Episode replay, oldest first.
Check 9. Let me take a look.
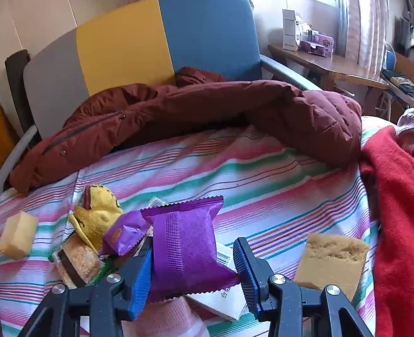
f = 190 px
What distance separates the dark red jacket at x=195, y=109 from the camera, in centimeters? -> 28.7 centimetres
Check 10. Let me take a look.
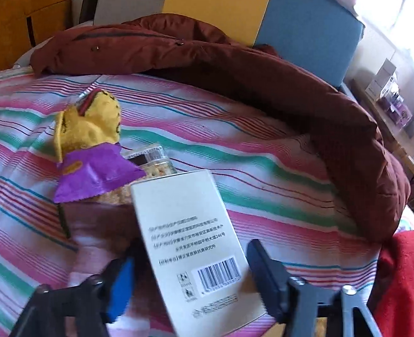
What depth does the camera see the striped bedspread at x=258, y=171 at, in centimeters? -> 18.8 centimetres
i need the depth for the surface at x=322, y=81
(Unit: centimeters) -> 18.1 centimetres
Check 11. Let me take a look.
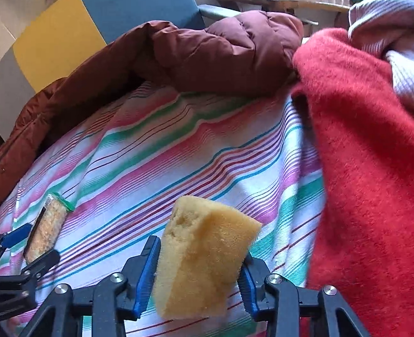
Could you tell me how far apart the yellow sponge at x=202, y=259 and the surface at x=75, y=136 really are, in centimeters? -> 28.2 centimetres
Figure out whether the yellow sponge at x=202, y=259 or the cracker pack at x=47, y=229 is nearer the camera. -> the yellow sponge
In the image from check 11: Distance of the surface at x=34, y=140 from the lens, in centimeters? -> 23.8 centimetres
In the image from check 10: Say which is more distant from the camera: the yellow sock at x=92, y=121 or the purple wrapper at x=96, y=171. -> the yellow sock
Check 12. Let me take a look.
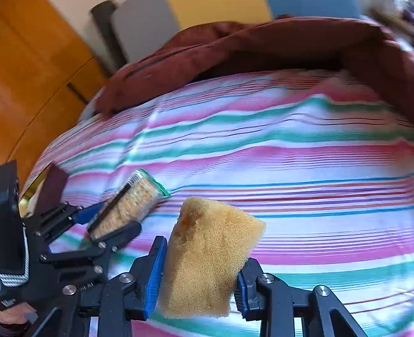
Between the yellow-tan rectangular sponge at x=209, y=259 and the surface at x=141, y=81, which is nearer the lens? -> the yellow-tan rectangular sponge at x=209, y=259
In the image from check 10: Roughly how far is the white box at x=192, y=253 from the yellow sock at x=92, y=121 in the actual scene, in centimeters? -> 13.5 centimetres
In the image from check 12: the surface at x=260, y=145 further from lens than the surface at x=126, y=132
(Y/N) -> N
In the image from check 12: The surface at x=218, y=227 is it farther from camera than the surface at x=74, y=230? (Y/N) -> N
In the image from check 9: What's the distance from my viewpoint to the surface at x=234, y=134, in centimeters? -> 31.8 centimetres
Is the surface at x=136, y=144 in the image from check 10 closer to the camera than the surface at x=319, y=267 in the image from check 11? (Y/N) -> N
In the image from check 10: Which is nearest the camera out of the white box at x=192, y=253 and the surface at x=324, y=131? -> the white box at x=192, y=253
